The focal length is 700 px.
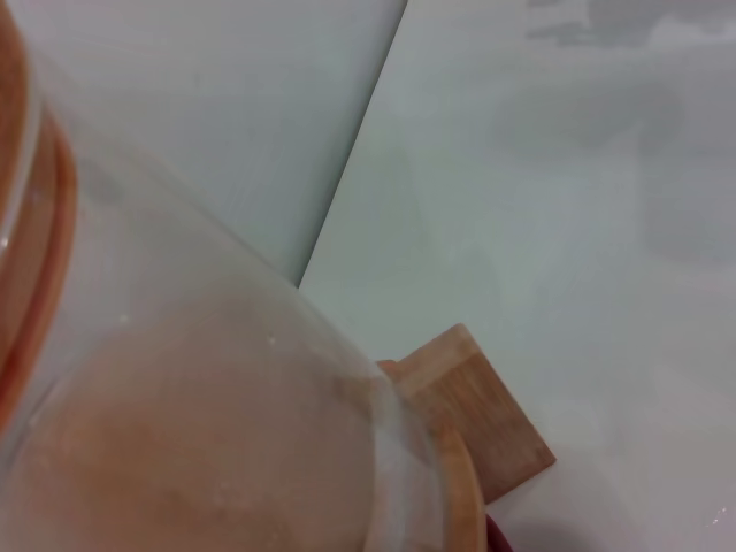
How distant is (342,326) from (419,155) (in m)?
0.124

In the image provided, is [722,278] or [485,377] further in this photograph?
[722,278]

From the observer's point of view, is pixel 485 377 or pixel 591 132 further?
pixel 591 132

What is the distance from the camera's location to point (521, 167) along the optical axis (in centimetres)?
41.6

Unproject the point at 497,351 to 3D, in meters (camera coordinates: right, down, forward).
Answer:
(0.072, 0.038, 0.369)

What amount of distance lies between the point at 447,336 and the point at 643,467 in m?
0.141

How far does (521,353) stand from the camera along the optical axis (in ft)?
1.189

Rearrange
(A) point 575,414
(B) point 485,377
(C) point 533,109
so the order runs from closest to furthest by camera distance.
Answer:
(B) point 485,377, (A) point 575,414, (C) point 533,109

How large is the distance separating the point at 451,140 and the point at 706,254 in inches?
6.66

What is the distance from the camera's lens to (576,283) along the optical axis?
1.205ft

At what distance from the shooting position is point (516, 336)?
0.368 meters

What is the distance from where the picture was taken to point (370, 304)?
0.418 m

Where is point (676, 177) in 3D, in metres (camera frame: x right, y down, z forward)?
(0.166, -0.053, 0.371)

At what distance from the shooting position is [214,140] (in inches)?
15.16

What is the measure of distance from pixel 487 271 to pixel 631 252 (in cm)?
7.6

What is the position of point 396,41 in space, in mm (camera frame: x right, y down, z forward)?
(26, -172, 510)

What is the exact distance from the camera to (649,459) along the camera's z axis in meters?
0.315

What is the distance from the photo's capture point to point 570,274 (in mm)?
371

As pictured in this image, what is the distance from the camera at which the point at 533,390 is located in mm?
351

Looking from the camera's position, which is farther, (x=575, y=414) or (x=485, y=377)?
(x=575, y=414)

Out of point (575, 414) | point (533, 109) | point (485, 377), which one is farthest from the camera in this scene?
point (533, 109)

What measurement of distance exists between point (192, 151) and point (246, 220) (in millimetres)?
57

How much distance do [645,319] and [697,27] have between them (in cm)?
18.7
